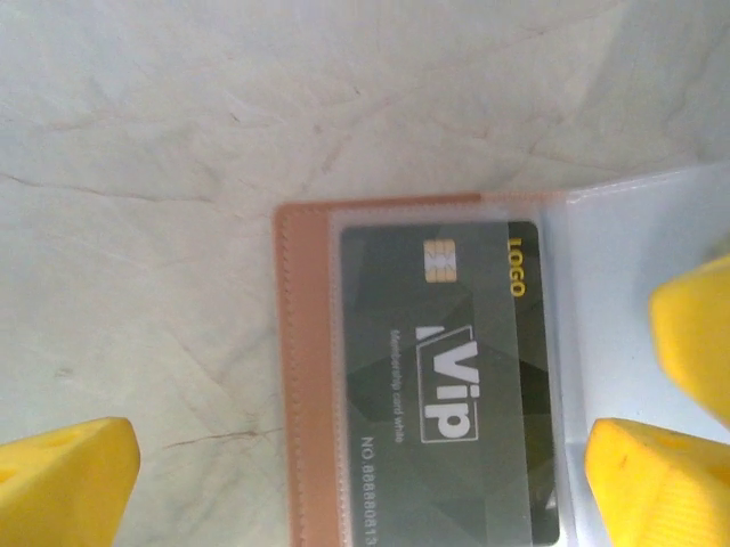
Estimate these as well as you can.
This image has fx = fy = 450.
Operator: At what distance from the camera does the card holder at (299, 376) appear (millimeters)? Digits only.
Robot: 125
Operator: How far back from the lens is point (315, 454) (millimeters)? Digits only.
Robot: 123
Operator: Point (213, 24) — depth (millimeters)? Digits only.
Robot: 136
